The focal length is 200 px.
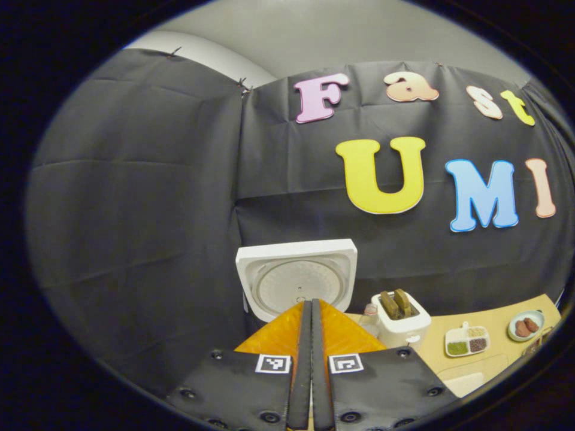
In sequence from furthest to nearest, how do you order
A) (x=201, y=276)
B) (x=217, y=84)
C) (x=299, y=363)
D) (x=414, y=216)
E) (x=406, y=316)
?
(x=217, y=84), (x=201, y=276), (x=414, y=216), (x=406, y=316), (x=299, y=363)

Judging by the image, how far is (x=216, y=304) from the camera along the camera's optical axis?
2.418 feet

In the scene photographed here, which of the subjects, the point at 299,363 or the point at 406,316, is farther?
the point at 406,316

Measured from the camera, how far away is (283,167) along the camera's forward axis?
0.833m

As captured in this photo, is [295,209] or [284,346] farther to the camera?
[295,209]

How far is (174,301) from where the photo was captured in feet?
1.915

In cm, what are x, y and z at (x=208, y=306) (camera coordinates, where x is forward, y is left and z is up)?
(70.2, 36.1, -44.4)

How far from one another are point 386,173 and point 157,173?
865mm

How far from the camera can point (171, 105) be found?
59.2 cm

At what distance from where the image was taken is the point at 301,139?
0.797 meters

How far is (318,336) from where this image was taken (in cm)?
8.0

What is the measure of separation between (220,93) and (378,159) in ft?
3.090

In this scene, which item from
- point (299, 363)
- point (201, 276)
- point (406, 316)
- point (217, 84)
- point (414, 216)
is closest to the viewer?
point (299, 363)

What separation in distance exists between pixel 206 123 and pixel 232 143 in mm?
195

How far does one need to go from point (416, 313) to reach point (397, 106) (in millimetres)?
864

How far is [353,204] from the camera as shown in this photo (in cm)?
69.4

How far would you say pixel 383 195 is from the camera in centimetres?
63.1

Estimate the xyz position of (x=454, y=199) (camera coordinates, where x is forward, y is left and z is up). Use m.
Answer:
(0.495, -0.602, 0.073)

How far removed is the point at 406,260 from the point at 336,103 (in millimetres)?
830

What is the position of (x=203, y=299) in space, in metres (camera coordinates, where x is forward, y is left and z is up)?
(0.692, 0.371, -0.398)

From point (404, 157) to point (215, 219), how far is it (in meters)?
0.830

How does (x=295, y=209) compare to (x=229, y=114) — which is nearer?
(x=295, y=209)

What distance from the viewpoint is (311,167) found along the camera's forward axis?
0.771 metres
